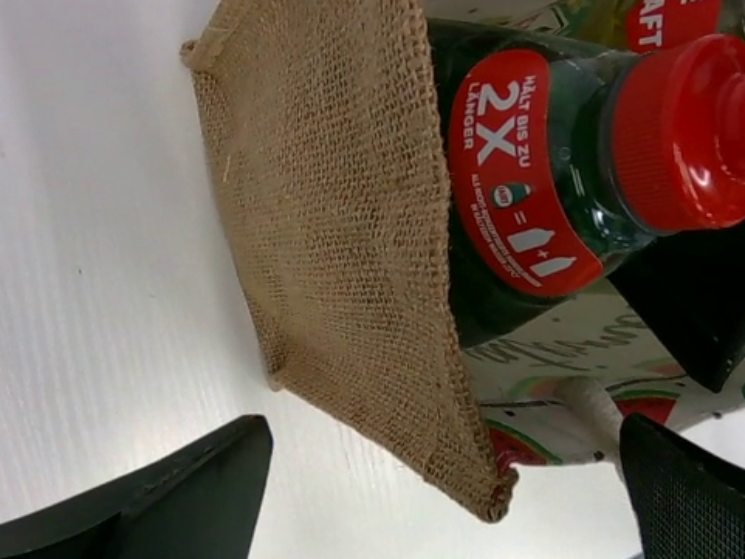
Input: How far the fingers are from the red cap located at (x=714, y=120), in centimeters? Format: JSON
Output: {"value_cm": 9.0}
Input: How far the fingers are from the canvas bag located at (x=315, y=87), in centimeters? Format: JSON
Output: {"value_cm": 8.8}
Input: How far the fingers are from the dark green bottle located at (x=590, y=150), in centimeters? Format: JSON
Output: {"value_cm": 7.5}
